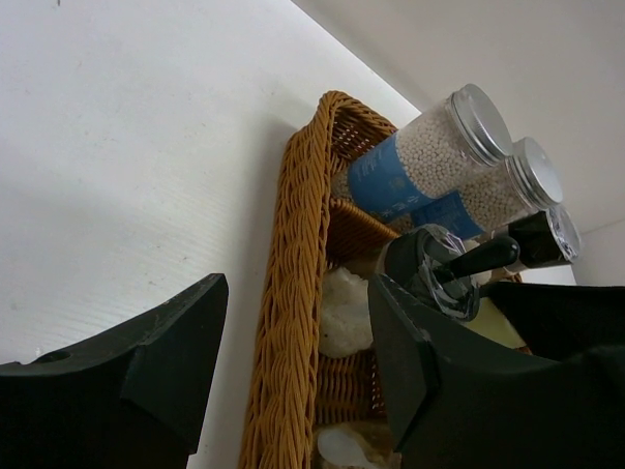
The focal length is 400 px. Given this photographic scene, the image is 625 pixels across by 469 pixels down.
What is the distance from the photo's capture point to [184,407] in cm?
10.3

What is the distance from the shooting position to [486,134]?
251 mm

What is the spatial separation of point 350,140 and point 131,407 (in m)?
0.34

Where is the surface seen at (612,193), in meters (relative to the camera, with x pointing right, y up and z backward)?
(0.553, 0.076, -0.742)

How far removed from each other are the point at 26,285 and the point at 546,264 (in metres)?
0.38

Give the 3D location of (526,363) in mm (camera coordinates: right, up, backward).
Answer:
(35, -21, -65)

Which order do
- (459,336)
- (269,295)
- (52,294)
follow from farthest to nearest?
(269,295), (52,294), (459,336)

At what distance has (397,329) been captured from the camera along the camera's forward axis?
3.98 inches

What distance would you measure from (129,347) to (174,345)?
0.02 meters

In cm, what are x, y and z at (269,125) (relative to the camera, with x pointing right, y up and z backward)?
(-3.9, 9.8, -36.5)

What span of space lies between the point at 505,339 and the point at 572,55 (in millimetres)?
453

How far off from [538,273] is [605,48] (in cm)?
33.7

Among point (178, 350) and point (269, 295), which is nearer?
point (178, 350)

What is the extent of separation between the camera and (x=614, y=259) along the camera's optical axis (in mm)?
801

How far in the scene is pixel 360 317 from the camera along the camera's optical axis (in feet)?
0.87

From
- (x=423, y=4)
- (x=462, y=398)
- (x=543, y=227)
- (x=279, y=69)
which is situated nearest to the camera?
(x=462, y=398)

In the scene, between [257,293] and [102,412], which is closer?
[102,412]

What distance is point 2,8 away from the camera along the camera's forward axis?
0.24 m

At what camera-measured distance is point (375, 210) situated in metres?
0.32

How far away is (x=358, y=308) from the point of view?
10.47 inches

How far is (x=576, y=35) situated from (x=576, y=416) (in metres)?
0.62

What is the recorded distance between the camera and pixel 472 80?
22.68 inches
